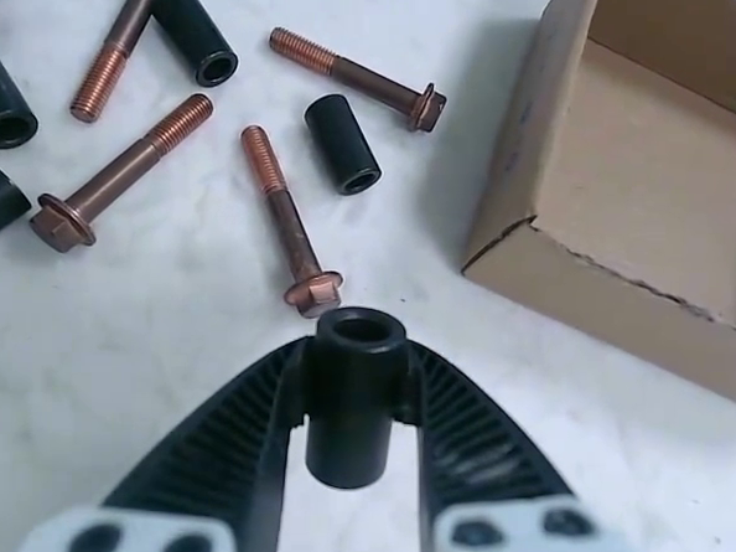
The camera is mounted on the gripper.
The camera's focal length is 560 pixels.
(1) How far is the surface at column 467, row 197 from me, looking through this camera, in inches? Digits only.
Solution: 8.9
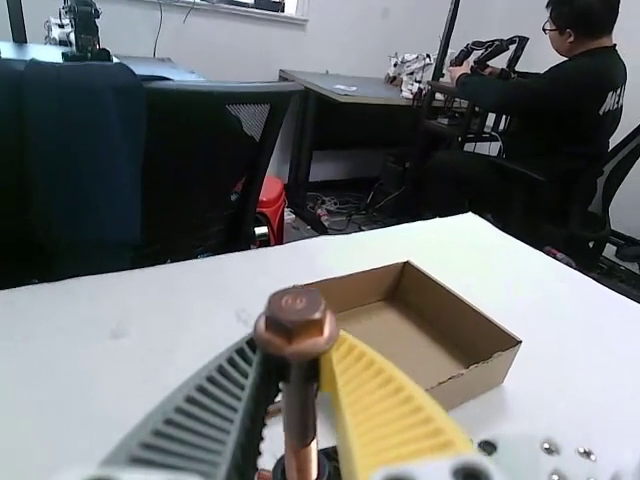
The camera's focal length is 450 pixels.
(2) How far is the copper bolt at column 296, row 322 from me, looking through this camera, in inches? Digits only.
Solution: 4.3
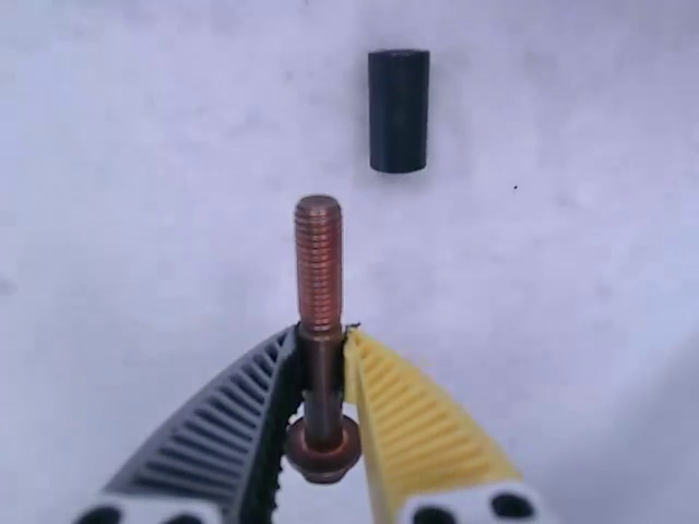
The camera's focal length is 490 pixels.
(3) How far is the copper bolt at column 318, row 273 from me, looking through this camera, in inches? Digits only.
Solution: 4.1
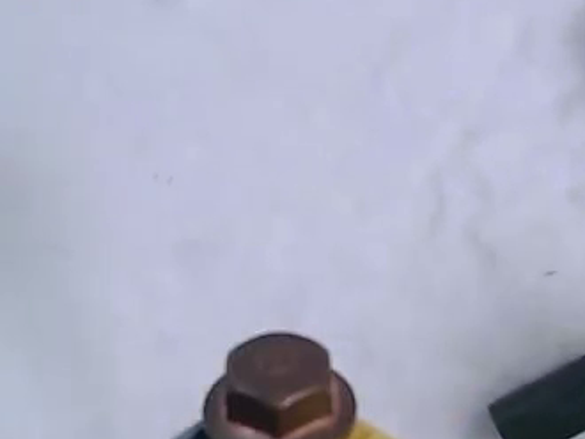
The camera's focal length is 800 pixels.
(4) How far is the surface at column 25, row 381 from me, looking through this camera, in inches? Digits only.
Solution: 8.9
